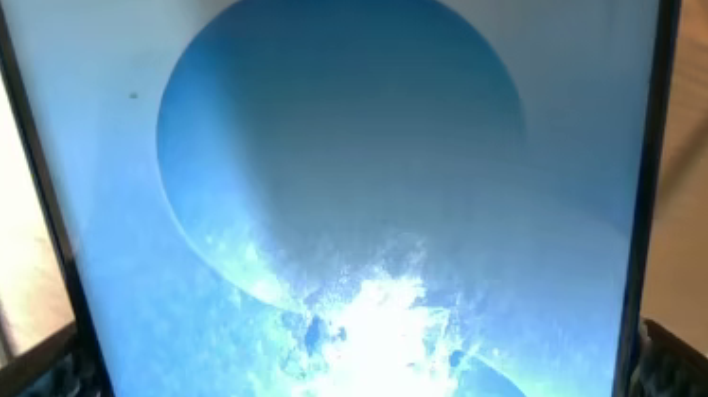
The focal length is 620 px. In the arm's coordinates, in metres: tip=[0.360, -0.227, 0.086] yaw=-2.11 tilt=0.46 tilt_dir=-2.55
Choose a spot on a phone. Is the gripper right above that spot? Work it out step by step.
Phone: pixel (332, 80)
Going straight down, the gripper lands at: (365, 354)
Gap right in the image ≈ -0.003 m
Gap up in the image ≈ 0.050 m
Image right, in the arm's axes = (cos(yaw), sin(yaw)) = (cos(-2.11), sin(-2.11)) = (-0.513, -0.858)
Image up, in the arm's axes = (-sin(yaw), cos(yaw)) = (0.858, -0.513)
Move = gap right * image right + gap up * image up = -0.003 * (-0.513, -0.858) + 0.050 * (0.858, -0.513) = (0.044, -0.023) m
New position = tip + move = (0.360, -0.227) + (0.044, -0.023) = (0.404, -0.250) m
Distance to move = sqrt(0.044^2 + (-0.023)^2) = 0.050 m
Lined up (within 0.02 m)? 0.050 >= 0.02, so no
